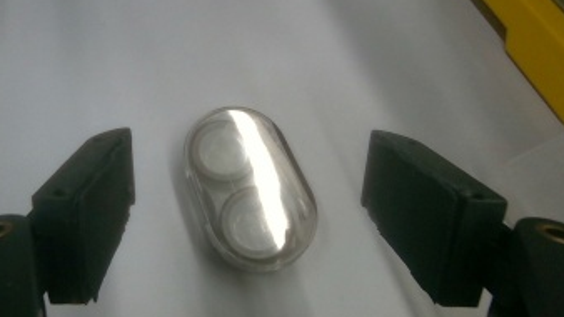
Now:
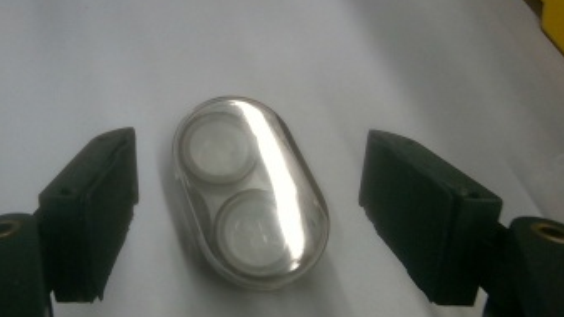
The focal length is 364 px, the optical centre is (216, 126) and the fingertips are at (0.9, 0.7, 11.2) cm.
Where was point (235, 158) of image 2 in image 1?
[237, 160]
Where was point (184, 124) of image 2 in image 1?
[194, 129]
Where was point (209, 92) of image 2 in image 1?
[214, 101]
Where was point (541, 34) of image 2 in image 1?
[505, 55]
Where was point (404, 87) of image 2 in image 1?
[386, 100]
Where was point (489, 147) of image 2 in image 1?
[456, 153]
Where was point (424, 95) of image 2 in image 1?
[403, 107]
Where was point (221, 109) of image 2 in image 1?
[225, 117]
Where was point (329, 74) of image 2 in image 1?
[320, 87]
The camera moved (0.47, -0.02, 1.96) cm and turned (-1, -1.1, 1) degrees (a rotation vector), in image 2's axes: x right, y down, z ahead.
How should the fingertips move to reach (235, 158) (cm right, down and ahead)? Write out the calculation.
In image 1: (237, 160)
Lens distortion: small, but the parallax is too slight for a reliable depth
Estimated depth ≈ 11.7 cm
Right of the camera = (x − centre x) × depth ÷ focal length = (235 − 216) × 11.7 ÷ 364 = 0.6 cm
Down from the camera = (y − centre y) × depth ÷ focal length = (158 − 126) × 11.7 ÷ 364 = 1.0 cm
Offset = (right, down, depth) − fingertips = (0.6, 1.0, 11.7) − (0.9, 0.7, 11.2) = (-0.3, 0.3, 0.5) cm
If I closed now, would that point be between the fingertips? yes
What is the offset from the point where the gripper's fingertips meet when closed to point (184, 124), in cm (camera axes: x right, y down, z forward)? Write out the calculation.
In image 1: (194, 129)
Lens distortion: small
Corrected for the turn = (194, 129) rotated by (1, 1.1, -1) degrees = (201, 123)
Shift in x = 201 − 184 = 17 px
Pixels from centre = 201 − 216 = -15 px
Depth = (focal length × move right − pixels from centre × move ahead) ÷ shift = (364 × 0.47 − (-15) × 1.96) ÷ 17 = (171.08 − (-29.4)) ÷ 17 = 200.48 ÷ 17 = 11.8 cm
Right of the camera = (x − centre x) × depth ÷ focal length = (184 − 216) × 11.8 ÷ 364 = -1.0 cm
Down from the camera = (y − centre y) × depth ÷ focal length = (124 − 126) × 11.8 ÷ 364 = -0.1 cm
Offset = (right, down, depth) − fingertips = (-1.0, -0.1, 11.8) − (0.9, 0.7, 11.2) = (-1.9, -0.8, 0.6) cm
If I closed now, would that point be between the fingertips? maybe
